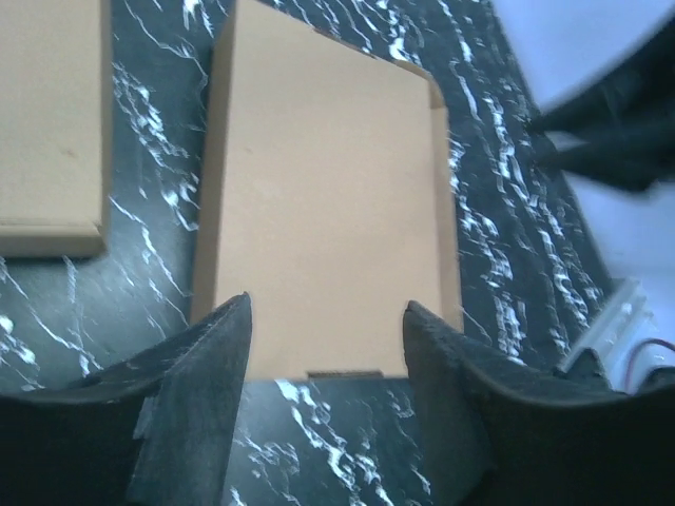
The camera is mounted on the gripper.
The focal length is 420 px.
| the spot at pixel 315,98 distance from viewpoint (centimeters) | 30.2 |
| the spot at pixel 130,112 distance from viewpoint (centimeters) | 29.2 |
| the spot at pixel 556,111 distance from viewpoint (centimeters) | 29.3 |
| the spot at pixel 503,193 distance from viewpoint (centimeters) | 51.3 |
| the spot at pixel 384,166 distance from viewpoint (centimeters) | 32.6 |
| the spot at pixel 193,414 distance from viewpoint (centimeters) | 8.7 |
